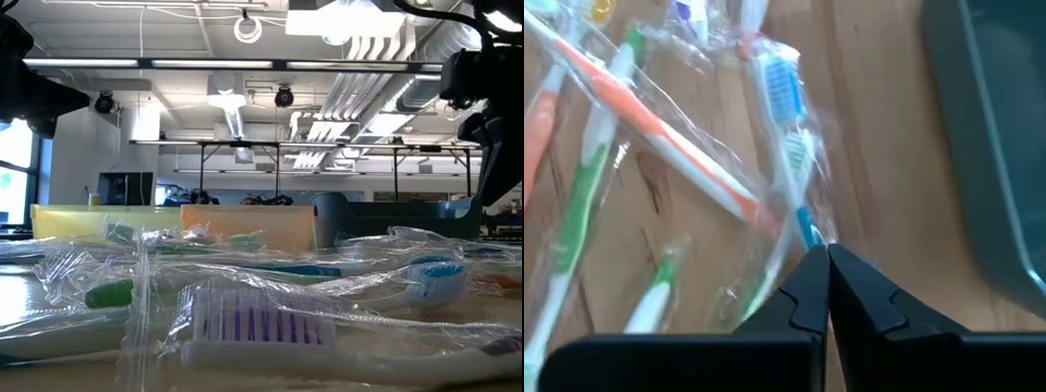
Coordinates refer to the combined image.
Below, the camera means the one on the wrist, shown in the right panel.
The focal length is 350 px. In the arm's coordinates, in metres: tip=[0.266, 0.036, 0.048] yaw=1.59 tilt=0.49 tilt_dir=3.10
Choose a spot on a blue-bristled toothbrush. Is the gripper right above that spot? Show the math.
Blue-bristled toothbrush: at (783, 120)
Spot straight below the gripper: (817, 250)
Error right in the image: about -0.017 m
Error up in the image: about 0.059 m
Image right, in the arm's axes = (cos(yaw), sin(yaw)) = (cos(1.59), sin(1.59)) = (-0.019, 1.000)
Image up, in the arm's axes = (-sin(yaw), cos(yaw)) = (-1.000, -0.019)
Move = error right * image right + error up * image up = -0.017 * (-0.019, 1.000) + 0.059 * (-1.000, -0.019) = (-0.059, -0.018) m
Target = tip + move = (0.266, 0.036) + (-0.059, -0.018) = (0.207, 0.018) m
Distance to move = sqrt((-0.059)^2 + (-0.018)^2) = 0.062 m
Lined up (within 0.02 m)? 0.062 >= 0.02, so no
